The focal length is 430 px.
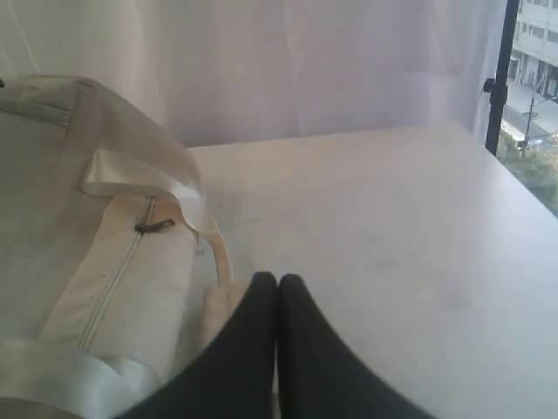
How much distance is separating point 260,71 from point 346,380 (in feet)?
2.338

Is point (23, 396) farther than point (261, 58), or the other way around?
point (261, 58)

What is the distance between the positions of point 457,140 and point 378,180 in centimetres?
16.8

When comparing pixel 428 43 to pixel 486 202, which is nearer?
pixel 486 202

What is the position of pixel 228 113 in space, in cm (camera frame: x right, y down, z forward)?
(-8.9, -14.0, 78.2)

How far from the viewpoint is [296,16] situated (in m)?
0.695

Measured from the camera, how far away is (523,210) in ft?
1.536

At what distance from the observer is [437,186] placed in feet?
1.767

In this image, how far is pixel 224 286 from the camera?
0.389 metres

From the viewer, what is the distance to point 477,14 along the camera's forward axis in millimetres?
689

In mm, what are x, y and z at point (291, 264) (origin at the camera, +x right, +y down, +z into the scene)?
(14, 77, 440)

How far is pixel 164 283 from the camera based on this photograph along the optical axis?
33.4 centimetres

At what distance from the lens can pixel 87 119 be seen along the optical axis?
373 millimetres

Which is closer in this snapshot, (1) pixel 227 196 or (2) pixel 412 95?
(1) pixel 227 196

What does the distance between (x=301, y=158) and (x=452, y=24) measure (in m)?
0.326

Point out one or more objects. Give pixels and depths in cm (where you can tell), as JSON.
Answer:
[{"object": "shiny white webbing handle", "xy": [144, 167], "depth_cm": 39.0}, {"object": "bare white table", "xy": [392, 219], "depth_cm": 48.8}, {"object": "window", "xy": [532, 78]}]

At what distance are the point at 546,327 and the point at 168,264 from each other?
0.296m

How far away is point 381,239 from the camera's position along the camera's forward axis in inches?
17.96
